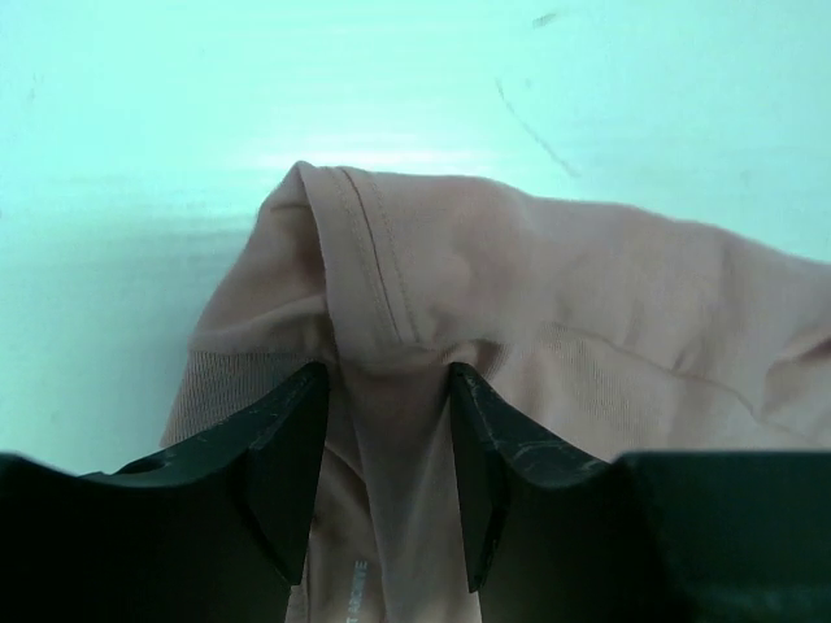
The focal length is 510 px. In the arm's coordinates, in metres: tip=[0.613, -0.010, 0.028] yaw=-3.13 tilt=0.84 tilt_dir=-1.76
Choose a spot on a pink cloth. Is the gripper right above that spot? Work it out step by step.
Pink cloth: pixel (630, 327)
Going straight down, the gripper lands at: (387, 373)
Gap right in the picture ≈ 0.079 m
Gap up in the picture ≈ 0.012 m
Picture right, in the arm's axes = (cos(yaw), sin(yaw)) = (cos(-3.13), sin(-3.13)) = (-1.000, -0.012)
Picture up, in the arm's axes = (-sin(yaw), cos(yaw)) = (0.012, -1.000)
Move = gap right × picture right + gap up × picture up = 0.079 × (-1.000, -0.012) + 0.012 × (0.012, -1.000) = (-0.079, -0.013) m
Target = tip + move = (0.613, -0.010) + (-0.079, -0.013) = (0.534, -0.023) m
Distance to move = √((-0.079)² + (-0.013)²) = 0.080 m
Lined up (within 0.02 m)? 0.080 ≥ 0.02, so no
